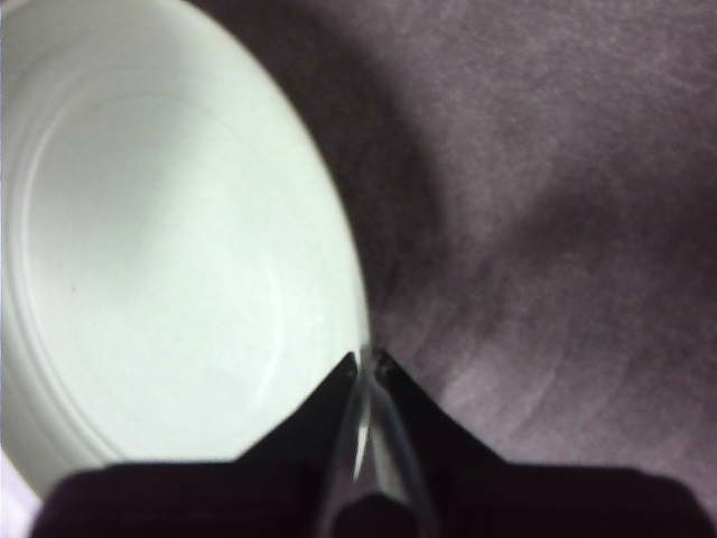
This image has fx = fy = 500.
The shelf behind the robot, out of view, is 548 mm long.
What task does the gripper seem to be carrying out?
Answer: It seems to be grasping a white dish by its rim, either to pick it up or to set it down.
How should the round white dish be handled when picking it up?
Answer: Grip it gently but firmly by the rim and keep it steady so it doesn't slip or knock against anything.
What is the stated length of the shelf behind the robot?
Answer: 548 mm
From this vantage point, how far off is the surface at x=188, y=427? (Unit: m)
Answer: Approximately 0.187 m
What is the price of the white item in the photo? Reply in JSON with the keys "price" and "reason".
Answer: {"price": null, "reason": "The price can't be told from the photo."}
